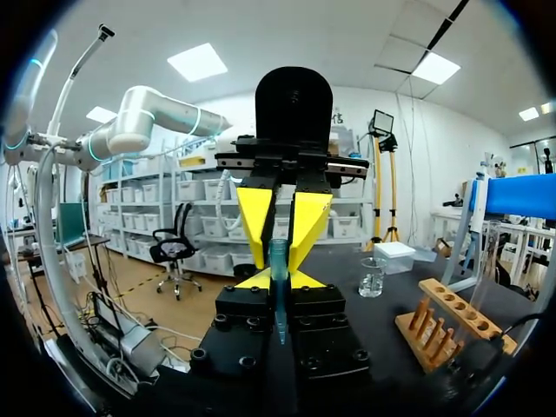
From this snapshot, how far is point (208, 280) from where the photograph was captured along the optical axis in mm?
1949

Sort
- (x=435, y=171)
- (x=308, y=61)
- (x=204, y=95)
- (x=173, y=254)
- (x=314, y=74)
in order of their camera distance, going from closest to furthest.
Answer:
(x=314, y=74) < (x=173, y=254) < (x=308, y=61) < (x=435, y=171) < (x=204, y=95)

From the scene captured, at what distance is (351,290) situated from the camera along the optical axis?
395 millimetres

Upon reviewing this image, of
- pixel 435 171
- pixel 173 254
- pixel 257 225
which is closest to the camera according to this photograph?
pixel 257 225

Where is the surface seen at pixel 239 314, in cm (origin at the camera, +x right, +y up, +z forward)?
(-2.0, -5.4, 7.5)

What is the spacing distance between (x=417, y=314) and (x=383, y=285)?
0.709 ft

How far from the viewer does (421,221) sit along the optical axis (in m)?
2.110

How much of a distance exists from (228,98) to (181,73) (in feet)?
3.019

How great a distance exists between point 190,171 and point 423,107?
148.87 inches

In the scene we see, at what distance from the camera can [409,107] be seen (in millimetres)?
2087

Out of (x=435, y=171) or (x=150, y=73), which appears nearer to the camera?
(x=150, y=73)

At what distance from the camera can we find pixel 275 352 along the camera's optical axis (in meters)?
0.212

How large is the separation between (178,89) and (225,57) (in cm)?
101.2

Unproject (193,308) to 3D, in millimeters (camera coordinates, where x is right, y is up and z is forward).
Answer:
(-797, -959, 1319)

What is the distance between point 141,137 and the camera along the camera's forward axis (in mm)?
344

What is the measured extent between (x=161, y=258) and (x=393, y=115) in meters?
3.431

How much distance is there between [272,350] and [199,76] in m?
2.711

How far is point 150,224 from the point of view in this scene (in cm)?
209.6

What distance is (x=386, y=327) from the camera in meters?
0.232

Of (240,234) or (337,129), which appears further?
(337,129)

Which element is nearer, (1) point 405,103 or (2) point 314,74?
(2) point 314,74

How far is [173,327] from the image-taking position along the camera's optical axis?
0.992 metres

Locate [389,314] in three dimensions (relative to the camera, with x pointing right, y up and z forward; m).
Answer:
(0.215, -0.220, 0.267)
